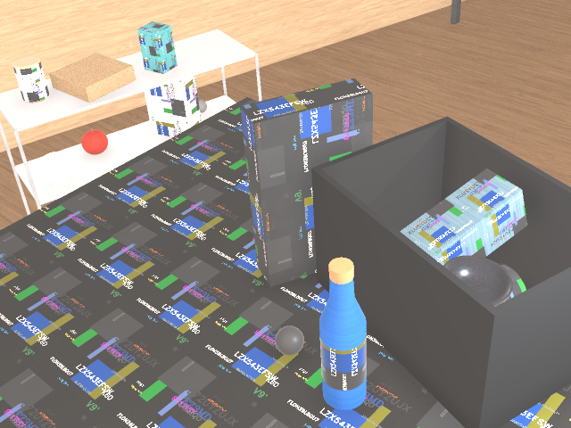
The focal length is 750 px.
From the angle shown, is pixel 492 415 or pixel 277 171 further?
pixel 277 171

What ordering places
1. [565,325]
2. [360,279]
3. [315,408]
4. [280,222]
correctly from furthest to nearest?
[280,222] → [360,279] → [315,408] → [565,325]

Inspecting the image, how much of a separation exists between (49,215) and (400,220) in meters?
0.67

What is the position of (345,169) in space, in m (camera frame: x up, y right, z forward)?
(0.067, 0.091, 1.132)

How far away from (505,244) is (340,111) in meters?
0.34

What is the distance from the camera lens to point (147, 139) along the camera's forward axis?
2.39 m

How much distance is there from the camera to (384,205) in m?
1.22

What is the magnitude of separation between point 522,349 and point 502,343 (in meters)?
0.05

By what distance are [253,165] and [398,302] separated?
0.964 feet

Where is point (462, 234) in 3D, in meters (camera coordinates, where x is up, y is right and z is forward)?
(-0.028, 0.239, 1.012)

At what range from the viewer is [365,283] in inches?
42.83

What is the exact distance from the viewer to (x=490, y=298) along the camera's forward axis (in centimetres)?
98.6

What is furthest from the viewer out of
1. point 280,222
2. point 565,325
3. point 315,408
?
point 280,222

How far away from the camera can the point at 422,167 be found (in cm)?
122.1

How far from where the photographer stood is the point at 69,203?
1469 millimetres

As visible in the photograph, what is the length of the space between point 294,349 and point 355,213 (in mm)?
217

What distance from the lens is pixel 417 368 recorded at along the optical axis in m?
1.04

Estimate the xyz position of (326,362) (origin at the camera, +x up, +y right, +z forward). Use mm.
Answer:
(-194, 54, 978)

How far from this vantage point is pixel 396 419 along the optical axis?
1.00 metres

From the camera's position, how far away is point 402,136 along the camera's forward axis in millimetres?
1165

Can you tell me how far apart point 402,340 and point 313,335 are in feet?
0.49
